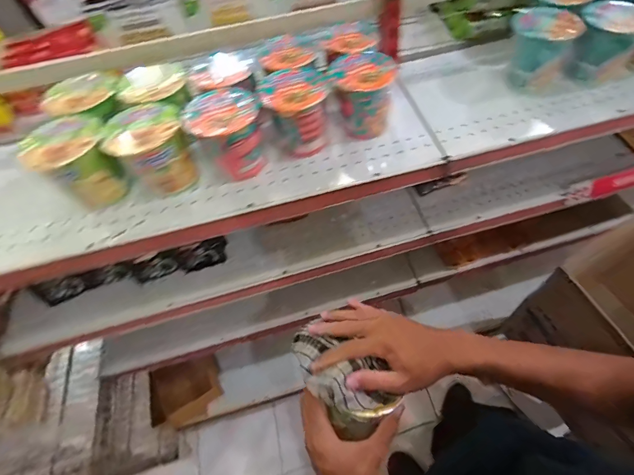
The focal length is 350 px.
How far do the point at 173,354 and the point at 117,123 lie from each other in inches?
28.52

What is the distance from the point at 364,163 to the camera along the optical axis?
579 mm

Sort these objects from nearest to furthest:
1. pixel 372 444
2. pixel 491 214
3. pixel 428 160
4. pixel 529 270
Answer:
1. pixel 372 444
2. pixel 428 160
3. pixel 491 214
4. pixel 529 270

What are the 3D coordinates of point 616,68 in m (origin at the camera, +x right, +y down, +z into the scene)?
(0.552, -0.312, 0.572)

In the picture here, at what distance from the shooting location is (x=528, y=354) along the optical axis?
401mm

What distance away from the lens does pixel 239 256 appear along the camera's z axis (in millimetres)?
820

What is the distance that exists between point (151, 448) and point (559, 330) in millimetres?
1358

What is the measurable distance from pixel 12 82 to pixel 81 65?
0.118 m

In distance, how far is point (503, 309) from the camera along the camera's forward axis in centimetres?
122.1

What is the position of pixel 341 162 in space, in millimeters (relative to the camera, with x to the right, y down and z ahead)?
(43, -128, 581)

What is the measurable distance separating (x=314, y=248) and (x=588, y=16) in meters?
0.671

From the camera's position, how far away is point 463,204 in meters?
0.782

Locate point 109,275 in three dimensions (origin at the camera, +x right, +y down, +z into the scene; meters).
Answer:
(-0.434, 0.078, 0.788)

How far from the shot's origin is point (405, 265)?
1007mm

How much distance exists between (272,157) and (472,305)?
1.024m

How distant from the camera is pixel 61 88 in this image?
60.5cm

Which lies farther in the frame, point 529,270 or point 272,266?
point 529,270

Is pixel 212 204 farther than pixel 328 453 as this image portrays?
Yes

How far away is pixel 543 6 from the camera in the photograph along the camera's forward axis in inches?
21.71

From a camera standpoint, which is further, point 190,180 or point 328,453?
point 190,180

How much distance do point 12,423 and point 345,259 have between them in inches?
28.86

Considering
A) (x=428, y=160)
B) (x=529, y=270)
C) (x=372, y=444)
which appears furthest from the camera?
(x=529, y=270)

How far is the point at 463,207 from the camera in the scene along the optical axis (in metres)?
0.780
